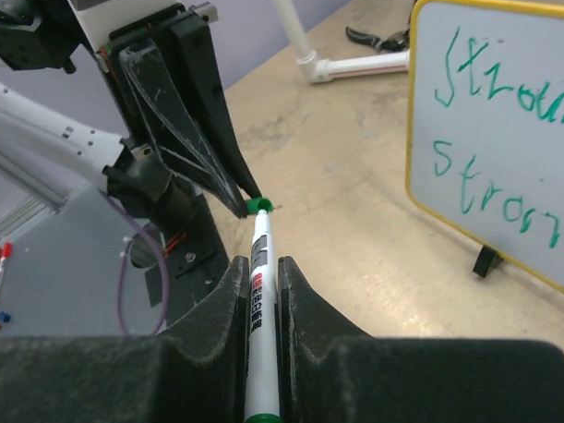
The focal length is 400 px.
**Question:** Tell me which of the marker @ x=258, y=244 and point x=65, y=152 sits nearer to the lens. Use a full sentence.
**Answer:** In the comparison between the marker @ x=258, y=244 and point x=65, y=152, the closer to the camera is the marker @ x=258, y=244.

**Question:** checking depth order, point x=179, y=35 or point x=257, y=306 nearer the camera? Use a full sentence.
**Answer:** In this photo, of point x=179, y=35 and point x=257, y=306, the one closer to the camera is point x=257, y=306.

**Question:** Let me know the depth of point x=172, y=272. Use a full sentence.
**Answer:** Point x=172, y=272 appears at a camera distance of 0.557 m.

